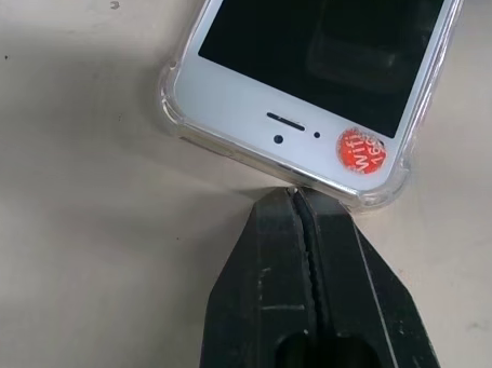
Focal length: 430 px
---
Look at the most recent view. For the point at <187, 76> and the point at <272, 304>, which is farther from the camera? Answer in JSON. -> {"answer": "point at <187, 76>"}
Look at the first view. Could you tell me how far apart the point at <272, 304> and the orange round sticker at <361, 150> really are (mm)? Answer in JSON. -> {"answer_mm": 53}
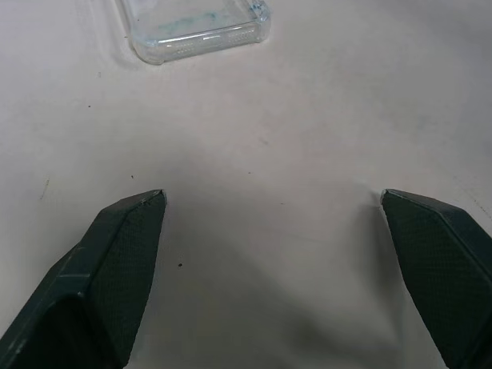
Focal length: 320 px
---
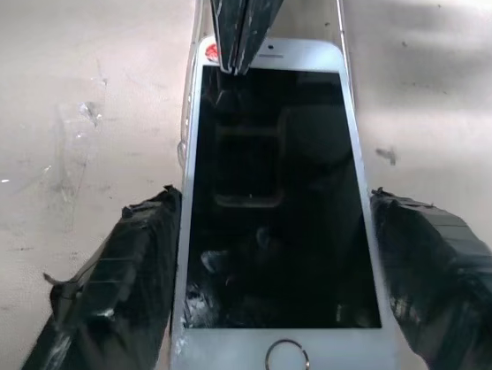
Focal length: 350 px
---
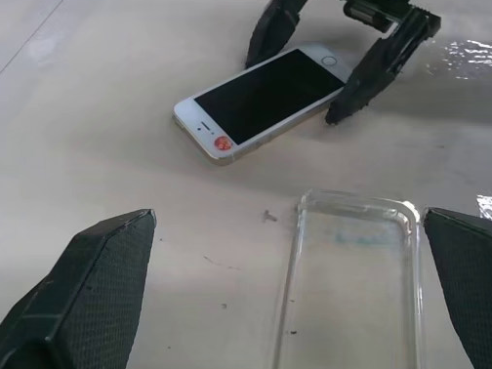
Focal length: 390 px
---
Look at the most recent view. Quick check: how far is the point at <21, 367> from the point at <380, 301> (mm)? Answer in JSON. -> {"answer_mm": 151}
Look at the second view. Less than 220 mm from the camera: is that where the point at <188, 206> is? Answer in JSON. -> {"answer": true}
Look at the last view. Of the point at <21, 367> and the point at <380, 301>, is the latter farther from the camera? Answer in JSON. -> {"answer": true}
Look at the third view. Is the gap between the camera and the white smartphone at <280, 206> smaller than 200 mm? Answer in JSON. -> {"answer": true}
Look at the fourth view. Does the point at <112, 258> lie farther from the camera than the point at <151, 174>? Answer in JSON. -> {"answer": false}
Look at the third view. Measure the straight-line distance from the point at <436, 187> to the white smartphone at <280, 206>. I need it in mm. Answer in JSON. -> {"answer_mm": 59}
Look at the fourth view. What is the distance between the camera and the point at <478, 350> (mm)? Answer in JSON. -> {"answer_mm": 73}
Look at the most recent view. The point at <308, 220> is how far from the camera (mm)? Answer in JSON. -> {"answer_mm": 196}
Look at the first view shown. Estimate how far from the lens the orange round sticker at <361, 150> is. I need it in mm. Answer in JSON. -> {"answer_mm": 101}
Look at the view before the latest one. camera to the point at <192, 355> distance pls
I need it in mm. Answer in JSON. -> {"answer_mm": 79}
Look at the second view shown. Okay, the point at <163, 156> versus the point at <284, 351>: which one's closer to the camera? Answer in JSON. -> {"answer": "point at <284, 351>"}
